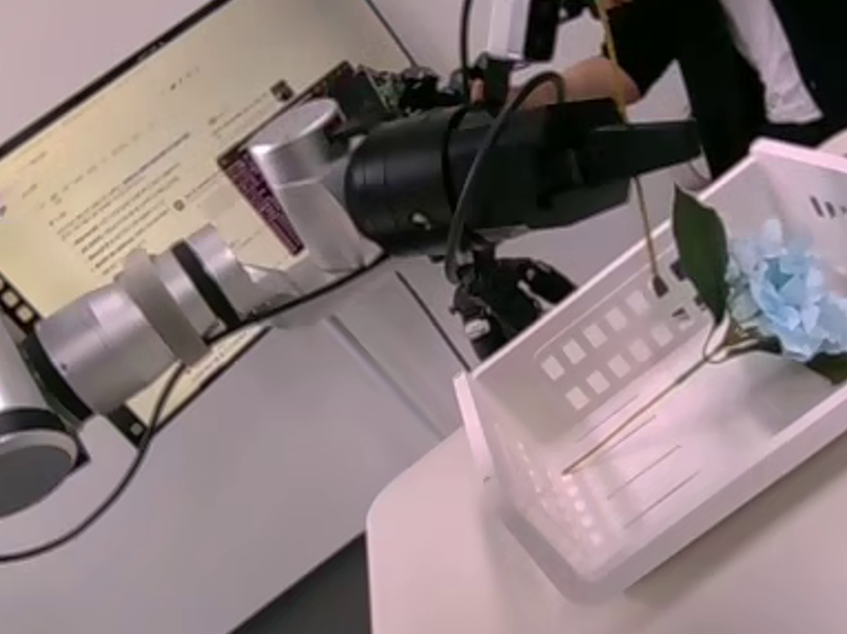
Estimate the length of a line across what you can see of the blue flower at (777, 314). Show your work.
Real size ≈ 7.0 cm
Edge pixels: (751, 336), (823, 277)
Apparent size = sqrt((823 - 751)^2 + (336 - 277)^2) = 93 px
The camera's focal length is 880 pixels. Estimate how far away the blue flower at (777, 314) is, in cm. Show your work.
Distance = focal length * real size / apparent size = 880 * 7.0 / 93 = 66.2 cm
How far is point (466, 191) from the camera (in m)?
0.464
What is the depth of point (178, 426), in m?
2.520
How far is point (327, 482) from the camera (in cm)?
268.3
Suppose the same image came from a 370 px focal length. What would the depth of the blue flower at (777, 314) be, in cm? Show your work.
Distance = focal length * real size / apparent size = 370 * 7.0 / 93 = 27.8 cm
